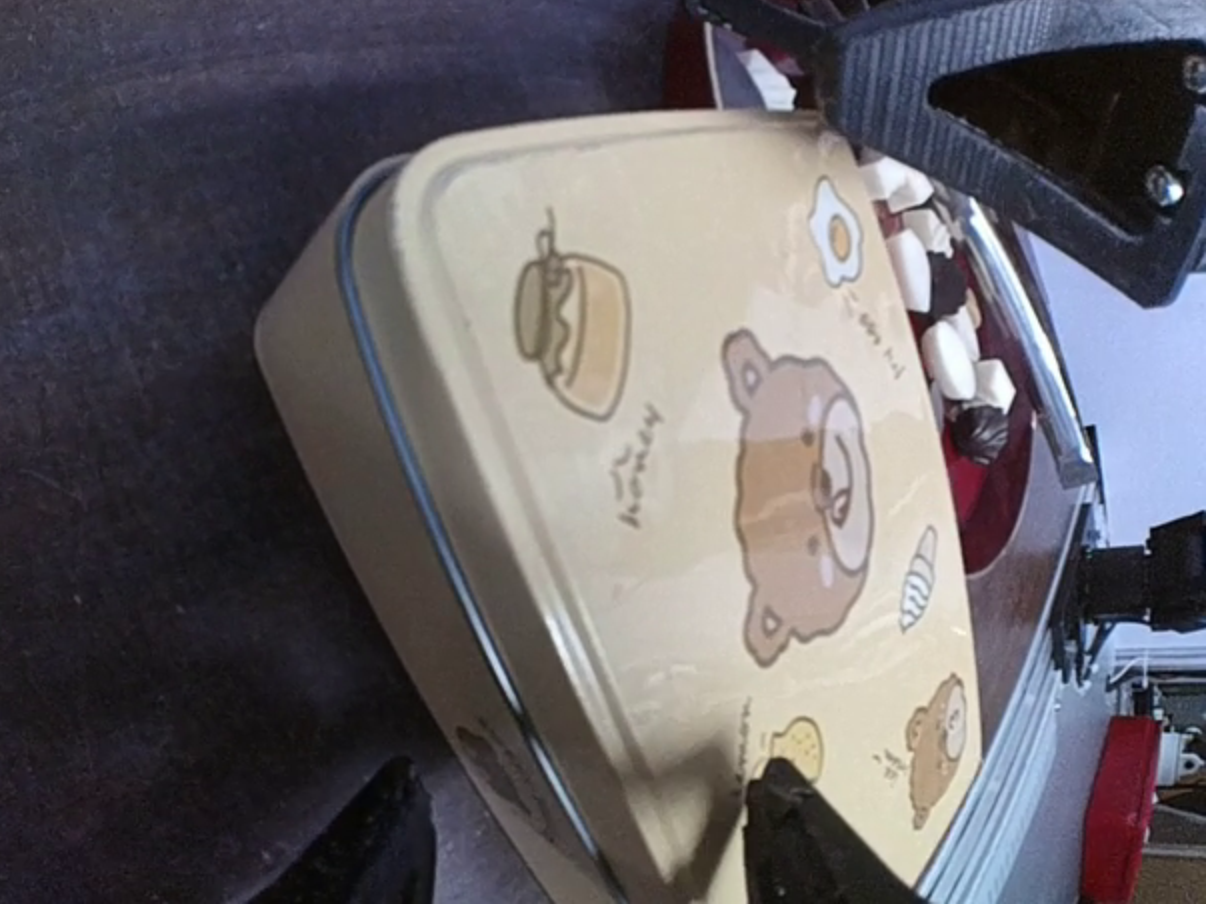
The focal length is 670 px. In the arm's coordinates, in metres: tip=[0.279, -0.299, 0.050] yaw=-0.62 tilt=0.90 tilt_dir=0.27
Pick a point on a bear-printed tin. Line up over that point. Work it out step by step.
Bear-printed tin: at (689, 443)
Spot straight below the gripper: (590, 793)
Error right in the picture ≈ 0.001 m
Error up in the picture ≈ 0.051 m
Picture right, in the arm's axes = (cos(yaw), sin(yaw)) = (cos(-0.62), sin(-0.62)) = (0.814, -0.581)
Picture up, in the arm's axes = (-sin(yaw), cos(yaw)) = (0.581, 0.814)
Move = error right · picture right + error up · picture up = 0.001 · (0.814, -0.581) + 0.051 · (0.581, 0.814) = (0.030, 0.041) m
Target = tip + move = (0.279, -0.299) + (0.030, 0.041) = (0.309, -0.258) m
Distance to move = √(0.030² + 0.041²) = 0.051 m
Lined up already (within 0.02 m)? 0.051 ≥ 0.02, so no
